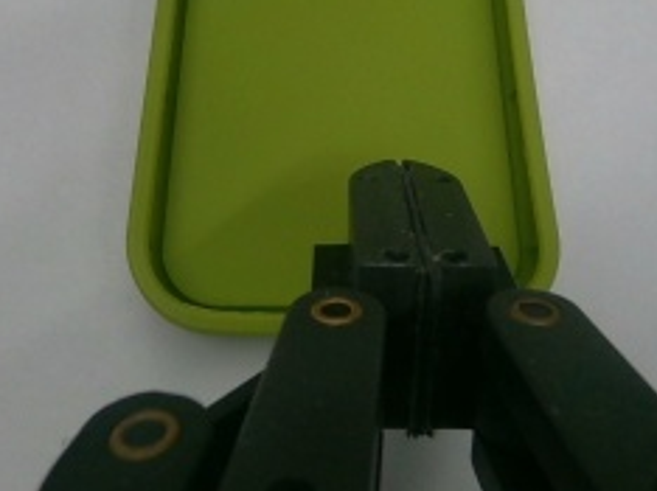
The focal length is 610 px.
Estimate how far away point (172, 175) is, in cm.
12.1
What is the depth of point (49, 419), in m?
0.104
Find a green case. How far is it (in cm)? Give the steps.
Location: (343, 57)
Opposite edges: (147, 88), (532, 88)
Size in pixels = 532 - 147 = 385 px
Real size ~ 7.8 cm
Distance = focal length * real size / size in pixels = 610 * 7.8 / 385 = 12.4 cm
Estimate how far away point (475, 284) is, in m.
0.070
